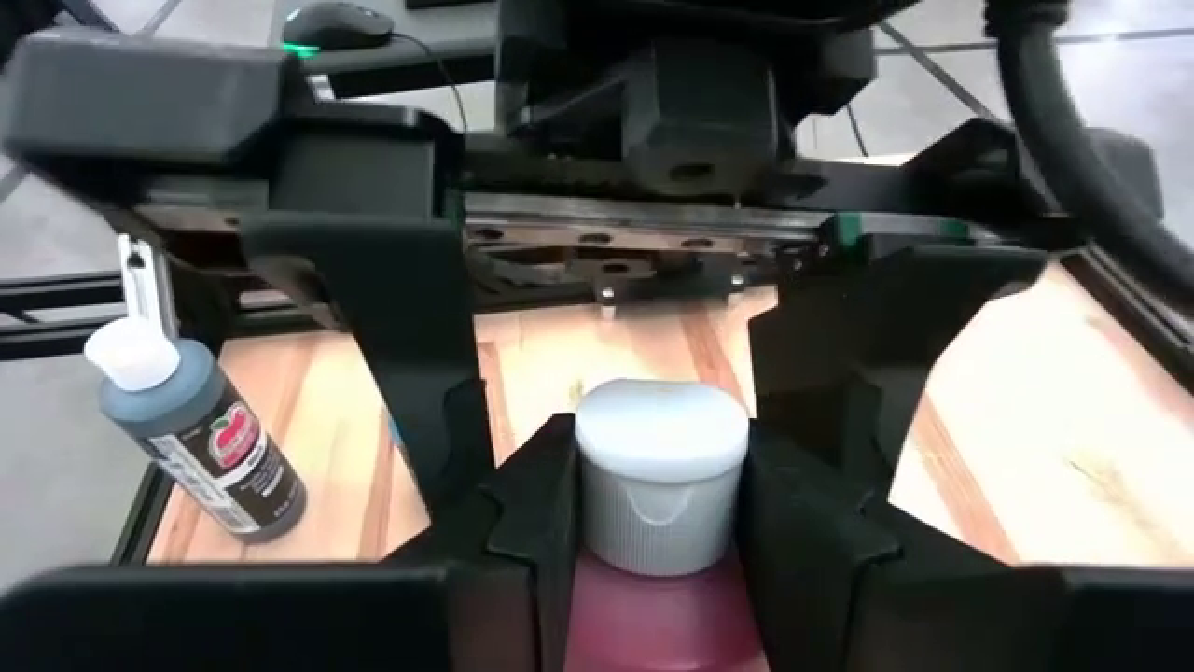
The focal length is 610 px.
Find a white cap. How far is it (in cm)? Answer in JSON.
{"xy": [657, 448], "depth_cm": 8.6}
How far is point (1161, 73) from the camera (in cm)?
265.2
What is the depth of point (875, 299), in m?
0.099
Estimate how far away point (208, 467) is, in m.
0.305
